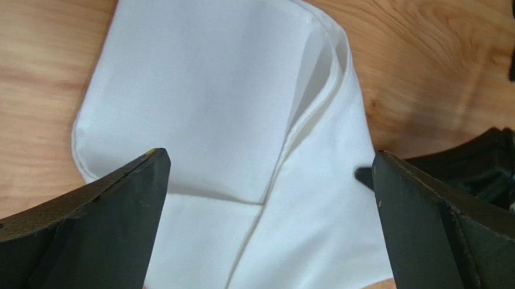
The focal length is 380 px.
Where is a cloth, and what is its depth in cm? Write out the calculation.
Location: (223, 83)
Edge pixels: (72, 151), (359, 88)
Size in pixels = sqrt((359 - 72)^2 + (151 - 88)^2) = 294 px
Physical size: about 22.0 cm
Depth = focal length * physical size / size in pixels = 380 * 22.0 / 294 = 28.4 cm
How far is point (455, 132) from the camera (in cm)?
40.9
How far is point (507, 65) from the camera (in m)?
0.415
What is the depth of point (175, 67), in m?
0.260
